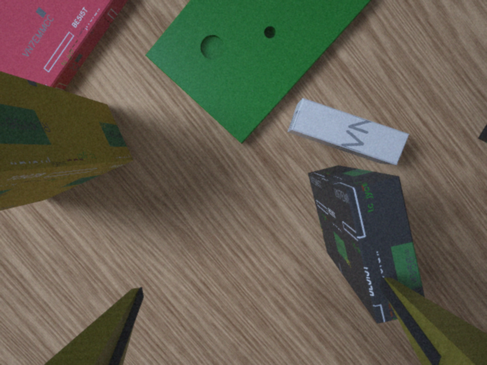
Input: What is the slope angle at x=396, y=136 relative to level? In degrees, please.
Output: 0°
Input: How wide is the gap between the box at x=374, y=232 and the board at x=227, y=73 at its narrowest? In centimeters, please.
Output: 5 centimetres
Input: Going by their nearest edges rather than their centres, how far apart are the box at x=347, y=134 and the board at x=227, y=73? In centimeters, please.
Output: 1 centimetre
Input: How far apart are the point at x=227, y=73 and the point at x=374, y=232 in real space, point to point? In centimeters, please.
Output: 13 centimetres
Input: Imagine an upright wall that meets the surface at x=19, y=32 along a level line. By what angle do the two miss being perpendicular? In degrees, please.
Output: 0°
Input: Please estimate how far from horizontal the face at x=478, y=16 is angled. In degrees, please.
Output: 0°
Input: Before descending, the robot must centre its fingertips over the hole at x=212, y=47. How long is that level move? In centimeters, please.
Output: 12 centimetres
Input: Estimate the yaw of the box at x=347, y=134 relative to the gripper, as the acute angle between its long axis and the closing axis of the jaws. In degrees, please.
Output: 20°
